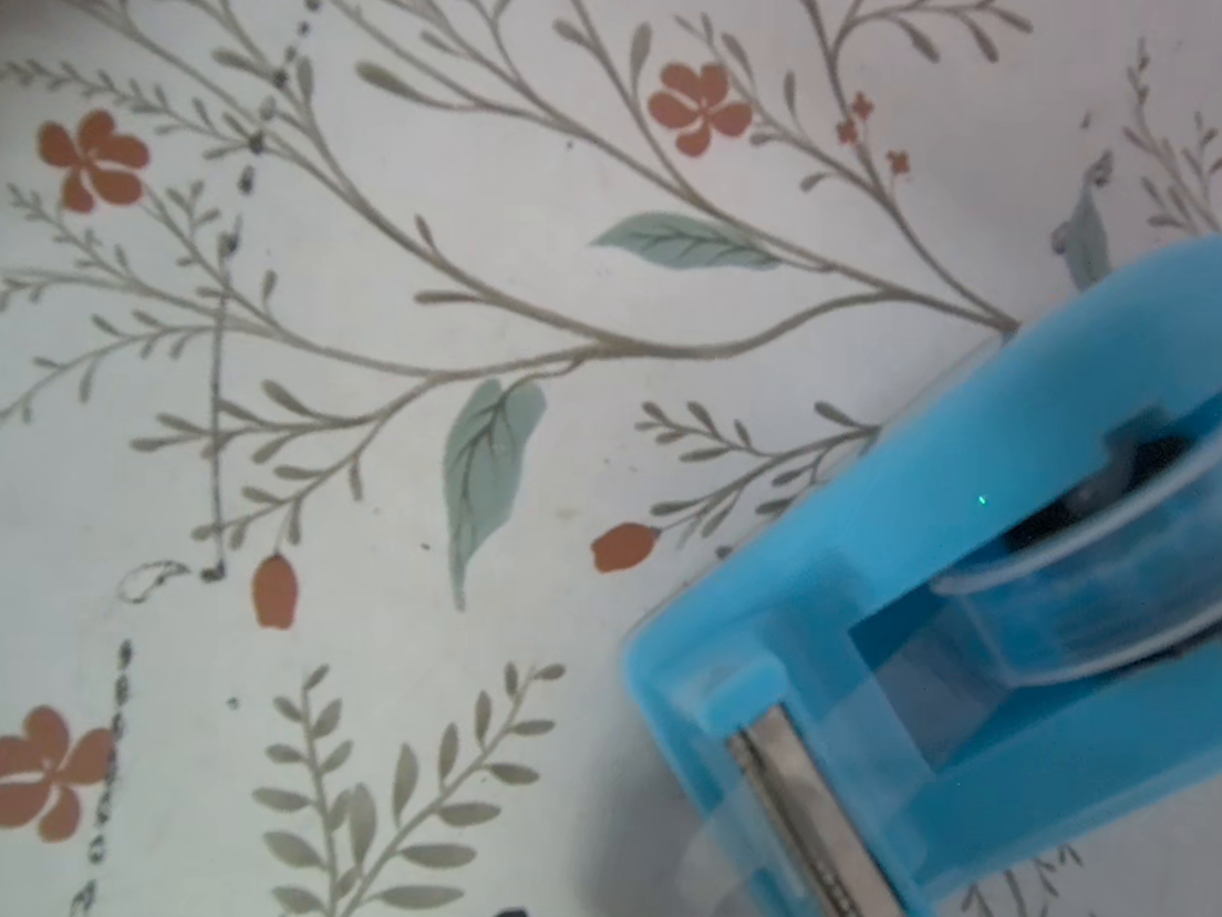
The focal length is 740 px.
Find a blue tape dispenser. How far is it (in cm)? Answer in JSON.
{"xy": [1117, 567], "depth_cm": 7.6}
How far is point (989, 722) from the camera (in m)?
0.096
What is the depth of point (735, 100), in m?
0.123
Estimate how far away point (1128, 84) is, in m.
0.135
